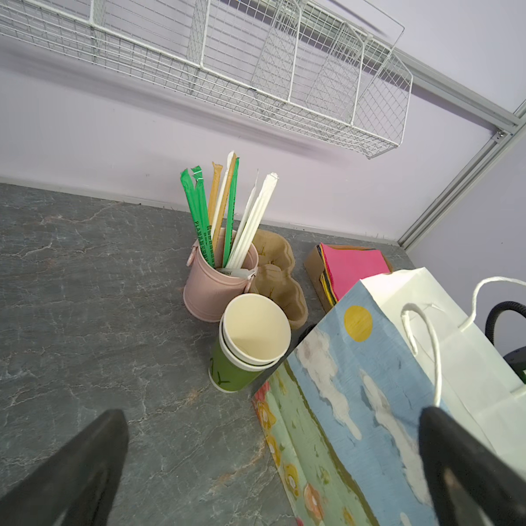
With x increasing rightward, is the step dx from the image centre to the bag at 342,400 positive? yes
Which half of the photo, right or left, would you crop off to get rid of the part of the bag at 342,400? right
